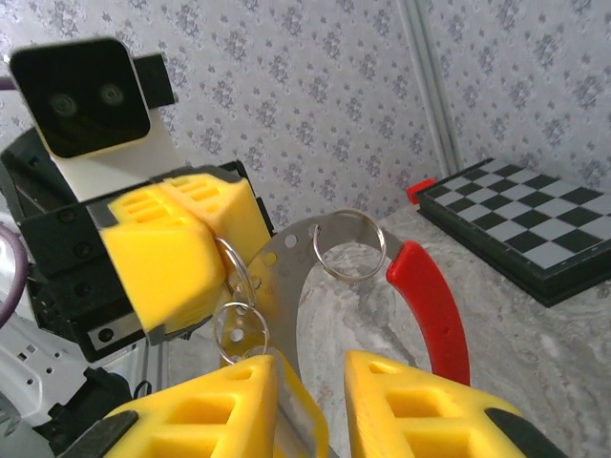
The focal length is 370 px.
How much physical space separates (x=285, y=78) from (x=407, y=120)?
28.7 cm

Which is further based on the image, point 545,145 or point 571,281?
point 545,145

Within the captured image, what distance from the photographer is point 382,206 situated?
0.86 metres

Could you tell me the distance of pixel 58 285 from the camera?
5.96 inches

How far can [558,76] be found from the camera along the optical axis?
557 millimetres

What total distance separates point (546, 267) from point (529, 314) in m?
0.06

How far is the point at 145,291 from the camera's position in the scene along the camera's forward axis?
0.11 meters

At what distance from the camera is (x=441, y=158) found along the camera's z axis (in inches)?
34.19

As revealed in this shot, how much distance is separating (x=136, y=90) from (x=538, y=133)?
26.71 inches

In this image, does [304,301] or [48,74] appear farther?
[304,301]

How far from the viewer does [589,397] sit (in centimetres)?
34.1

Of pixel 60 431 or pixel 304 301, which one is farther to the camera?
pixel 304 301

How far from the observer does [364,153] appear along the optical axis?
2.642 feet

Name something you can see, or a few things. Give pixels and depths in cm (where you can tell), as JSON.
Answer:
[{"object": "keyring", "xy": [249, 307]}, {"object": "key", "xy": [298, 410]}, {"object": "red sleeve", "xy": [434, 305], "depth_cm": 12.0}]

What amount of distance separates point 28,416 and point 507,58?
821 mm

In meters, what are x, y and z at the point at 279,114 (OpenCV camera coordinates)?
(-0.053, -0.224, 0.723)

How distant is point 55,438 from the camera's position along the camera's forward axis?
386mm

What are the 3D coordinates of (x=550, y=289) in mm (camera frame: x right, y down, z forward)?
(286, 71, 434)
